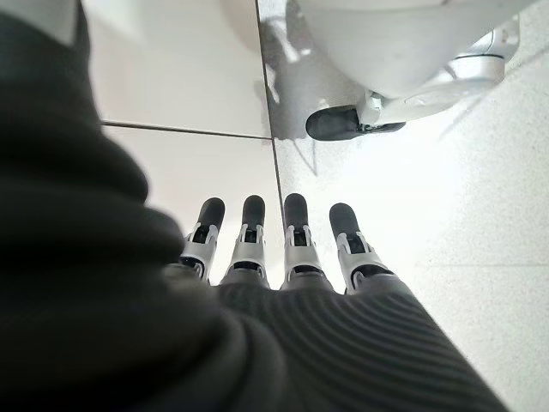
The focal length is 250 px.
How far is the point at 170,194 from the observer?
21.8cm

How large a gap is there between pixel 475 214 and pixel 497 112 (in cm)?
17.6

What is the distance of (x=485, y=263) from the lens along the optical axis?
0.474 m

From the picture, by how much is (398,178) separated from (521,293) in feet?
1.006

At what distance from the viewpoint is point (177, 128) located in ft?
0.764

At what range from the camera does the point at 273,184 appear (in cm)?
47.8

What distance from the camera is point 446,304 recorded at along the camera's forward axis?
51.6 cm

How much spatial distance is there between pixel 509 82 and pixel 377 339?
0.572m

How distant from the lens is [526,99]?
1.321ft

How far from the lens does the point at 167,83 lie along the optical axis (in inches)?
8.74

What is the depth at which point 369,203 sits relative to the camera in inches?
20.73

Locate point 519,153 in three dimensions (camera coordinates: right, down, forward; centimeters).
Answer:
(44.6, -9.1, 42.0)

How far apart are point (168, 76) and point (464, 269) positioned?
23.44 inches

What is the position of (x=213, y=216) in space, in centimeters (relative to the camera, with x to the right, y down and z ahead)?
(-1.9, 0.4, 12.1)

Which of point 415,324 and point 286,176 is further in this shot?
point 286,176

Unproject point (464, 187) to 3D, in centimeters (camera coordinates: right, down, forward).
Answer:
(38.1, -3.7, 46.0)

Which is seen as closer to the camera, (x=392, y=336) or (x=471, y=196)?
(x=392, y=336)

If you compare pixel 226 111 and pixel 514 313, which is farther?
pixel 514 313

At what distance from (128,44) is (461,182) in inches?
21.50

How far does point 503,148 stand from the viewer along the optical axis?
42.7 cm

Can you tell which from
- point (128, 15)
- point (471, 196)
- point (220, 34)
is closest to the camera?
point (128, 15)

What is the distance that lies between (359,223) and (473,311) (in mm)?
272

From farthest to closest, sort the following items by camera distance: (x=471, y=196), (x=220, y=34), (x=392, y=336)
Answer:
(x=471, y=196) → (x=220, y=34) → (x=392, y=336)
